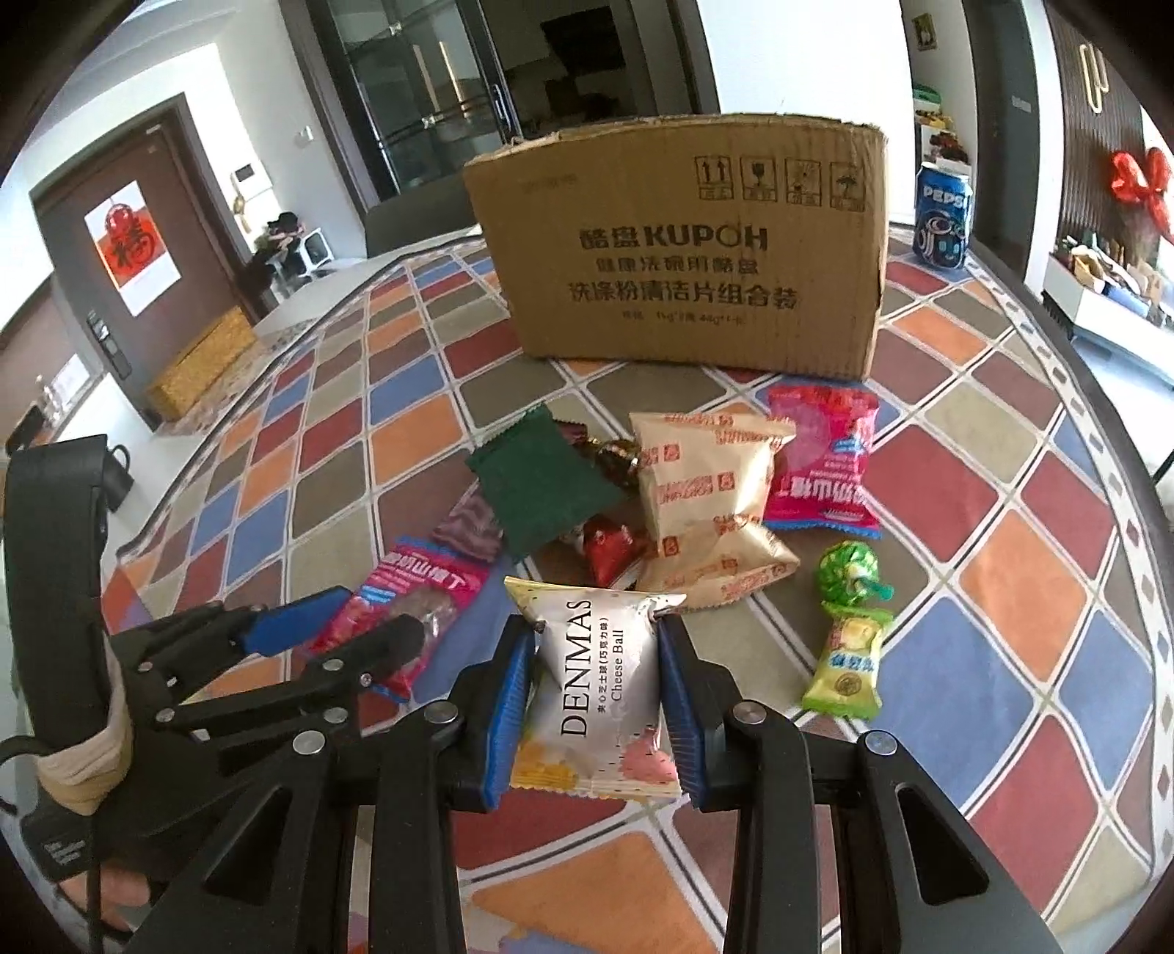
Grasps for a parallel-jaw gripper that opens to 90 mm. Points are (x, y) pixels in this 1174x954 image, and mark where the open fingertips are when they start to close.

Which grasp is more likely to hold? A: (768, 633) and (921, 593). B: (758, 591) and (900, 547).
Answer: A

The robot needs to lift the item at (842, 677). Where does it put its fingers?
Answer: [[798, 632], [907, 630]]

